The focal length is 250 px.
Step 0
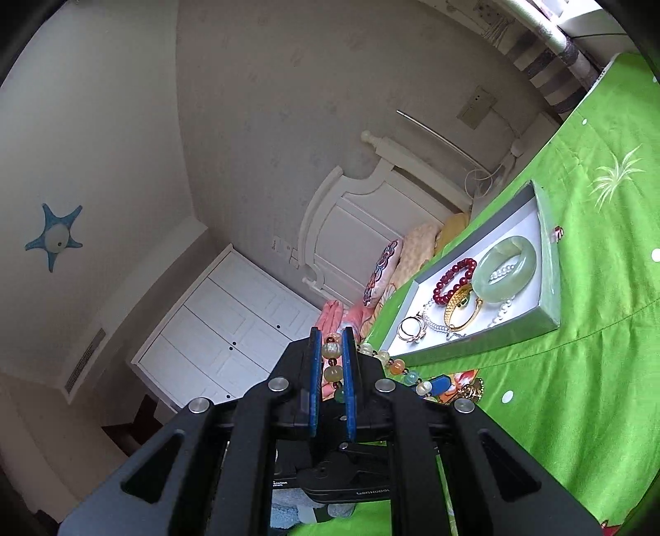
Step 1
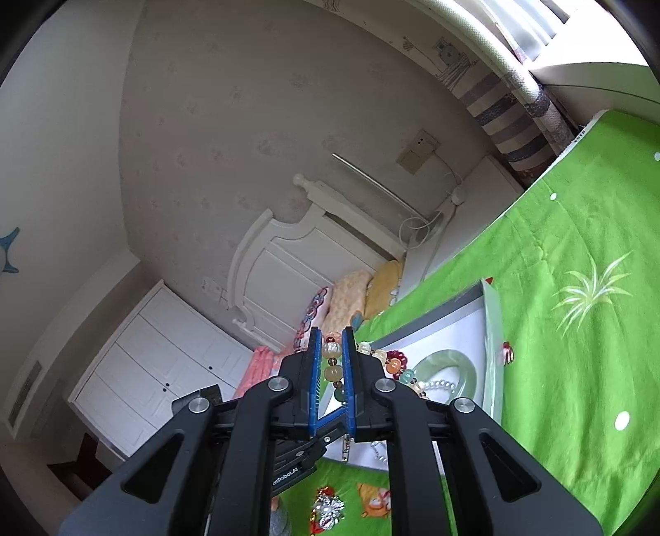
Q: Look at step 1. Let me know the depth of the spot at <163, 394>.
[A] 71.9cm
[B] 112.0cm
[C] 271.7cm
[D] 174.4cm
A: D
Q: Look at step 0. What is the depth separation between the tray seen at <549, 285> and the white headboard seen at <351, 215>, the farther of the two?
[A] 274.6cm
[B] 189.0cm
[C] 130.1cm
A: C
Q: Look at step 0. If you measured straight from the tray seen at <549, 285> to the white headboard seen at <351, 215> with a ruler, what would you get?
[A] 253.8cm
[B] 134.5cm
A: B
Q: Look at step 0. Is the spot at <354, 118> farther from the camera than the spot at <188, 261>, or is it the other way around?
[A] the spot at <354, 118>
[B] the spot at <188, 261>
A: B
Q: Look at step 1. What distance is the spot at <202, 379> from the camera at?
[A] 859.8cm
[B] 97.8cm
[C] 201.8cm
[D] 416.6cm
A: C
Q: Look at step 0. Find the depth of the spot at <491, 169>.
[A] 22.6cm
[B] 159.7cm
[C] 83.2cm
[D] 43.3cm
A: C
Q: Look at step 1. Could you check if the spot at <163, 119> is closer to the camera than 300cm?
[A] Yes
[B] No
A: A
